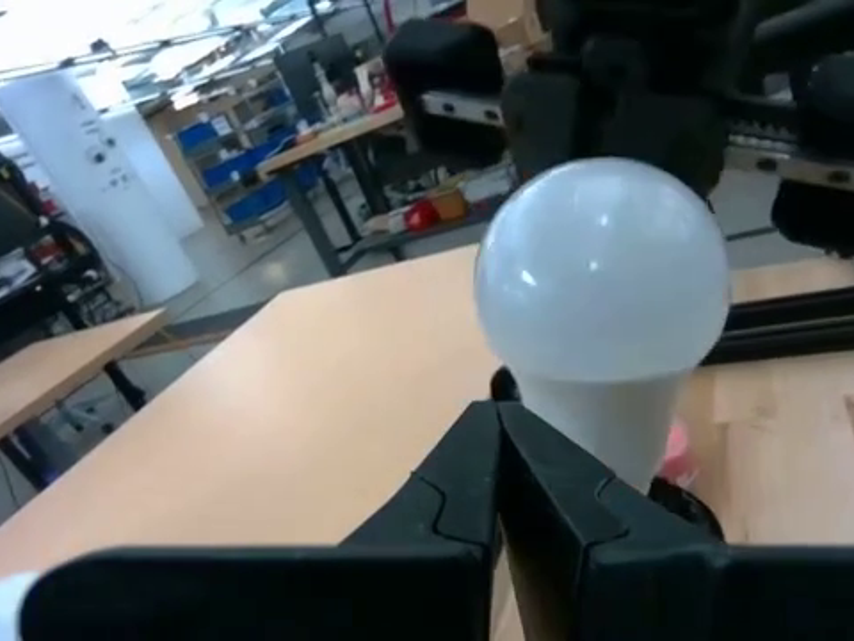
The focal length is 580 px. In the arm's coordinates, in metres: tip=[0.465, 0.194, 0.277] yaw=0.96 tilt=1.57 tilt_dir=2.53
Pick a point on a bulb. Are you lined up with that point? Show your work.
Bulb: pixel (644, 292)
Where the gripper would land if lowered vertically: below the picture
Gap right in the picture ≈ 0.037 m
Gap up in the picture ≈ 0.014 m
Picture right, in the arm's axes = (cos(yaw), sin(yaw)) = (cos(0.96), sin(0.96)) = (0.574, 0.819)
Picture up, in the arm's axes = (-sin(yaw), cos(yaw)) = (-0.819, 0.574)
Move = gap right × picture right + gap up × picture up = 0.037 × (0.574, 0.819) + 0.014 × (-0.819, 0.574) = (0.010, 0.038) m
New position = tip + move = (0.465, 0.194) + (0.010, 0.038) = (0.475, 0.232) m
Distance to move = √(0.010² + 0.038²) = 0.039 m
Lined up (within 0.02 m)? 0.039 ≥ 0.02, so no
